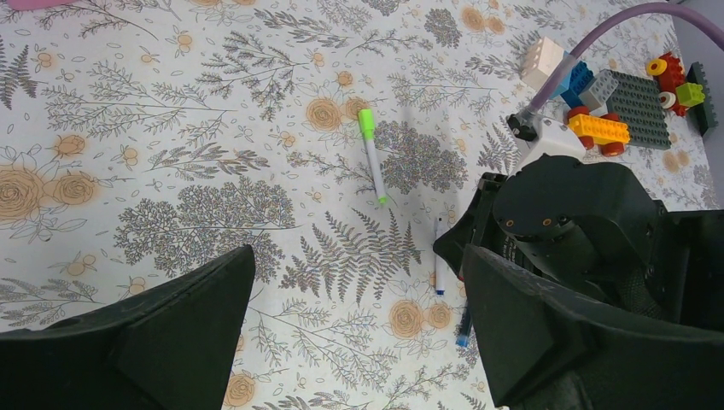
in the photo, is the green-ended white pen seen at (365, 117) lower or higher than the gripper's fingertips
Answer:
higher
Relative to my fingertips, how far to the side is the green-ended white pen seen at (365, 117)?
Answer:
0.4 cm to the right
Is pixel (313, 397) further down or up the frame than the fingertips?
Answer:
down
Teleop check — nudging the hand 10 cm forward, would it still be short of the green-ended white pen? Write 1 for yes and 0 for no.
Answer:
1
